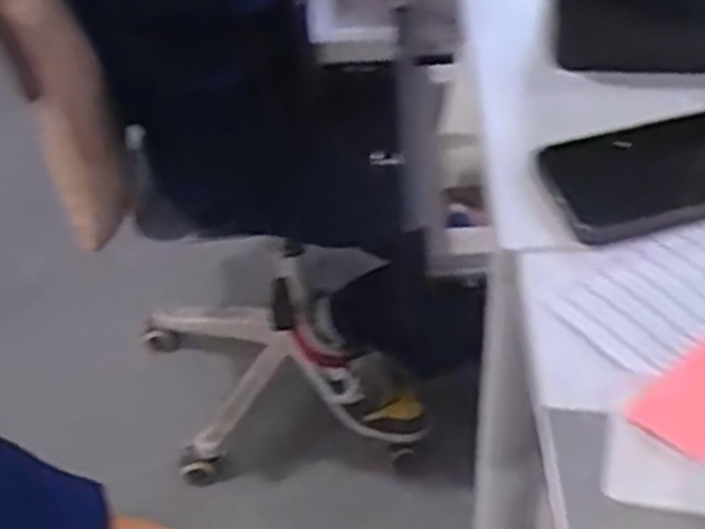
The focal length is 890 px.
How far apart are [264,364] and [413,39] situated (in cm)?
65.9

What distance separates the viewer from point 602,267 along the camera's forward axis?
0.441 metres

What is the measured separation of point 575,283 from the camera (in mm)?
435

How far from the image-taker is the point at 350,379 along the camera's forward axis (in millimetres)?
1264

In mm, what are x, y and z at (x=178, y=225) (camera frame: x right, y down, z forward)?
(-210, -45, 1100)

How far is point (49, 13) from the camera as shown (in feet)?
2.944

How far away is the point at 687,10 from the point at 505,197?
174mm

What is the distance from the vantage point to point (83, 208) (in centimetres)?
104.9

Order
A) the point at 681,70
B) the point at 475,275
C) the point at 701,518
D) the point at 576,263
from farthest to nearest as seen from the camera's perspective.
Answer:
the point at 475,275, the point at 681,70, the point at 576,263, the point at 701,518

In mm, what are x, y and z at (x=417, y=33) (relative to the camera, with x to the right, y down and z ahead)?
(65, -224, 885)

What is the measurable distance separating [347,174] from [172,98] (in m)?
0.225

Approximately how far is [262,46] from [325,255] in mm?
804

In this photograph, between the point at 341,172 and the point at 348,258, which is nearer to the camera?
the point at 341,172

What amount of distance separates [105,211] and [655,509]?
0.836 m

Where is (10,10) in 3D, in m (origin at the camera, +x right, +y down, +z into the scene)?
(-0.328, -0.243, 0.899)

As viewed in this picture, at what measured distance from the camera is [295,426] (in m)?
1.367

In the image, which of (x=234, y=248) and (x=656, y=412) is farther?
(x=234, y=248)

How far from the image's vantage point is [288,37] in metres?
0.982

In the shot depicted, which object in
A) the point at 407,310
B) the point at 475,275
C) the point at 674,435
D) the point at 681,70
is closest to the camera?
the point at 674,435

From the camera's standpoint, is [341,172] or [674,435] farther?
[341,172]

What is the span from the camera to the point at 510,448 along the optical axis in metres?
0.711

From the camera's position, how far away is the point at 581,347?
0.407 m

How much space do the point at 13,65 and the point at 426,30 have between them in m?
0.431
